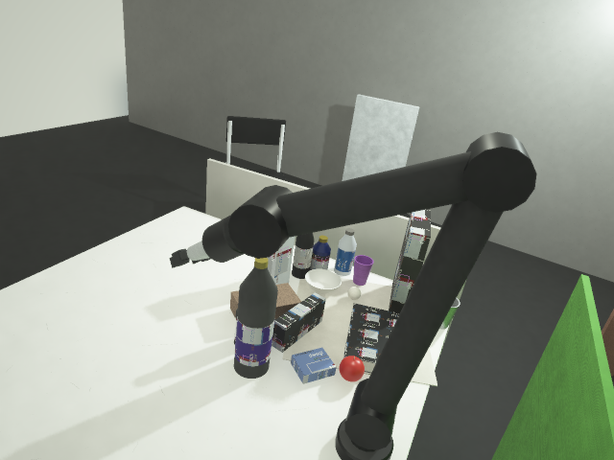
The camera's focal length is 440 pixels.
How far is the bowl at (322,281) from where the picture was taken, in meters? Just the number. 1.47
Measure how far the bowl at (322,281) and the point at (393,413) are from each other. I need it in meters. Just the number. 0.65
The bottle at (320,254): how much farther than the box at (297,322), in meters? Just the number. 0.31
how far past the point at (396,334) is the point at (308,365), depth-wise
I need it in meters. Just the number. 0.31
Which of the point at (225,279) and the point at (393,413) is at the greater distance from the camera? point at (225,279)
So how far away from us is the cup at (362,269) in this picture, in meters? Just the number. 1.45
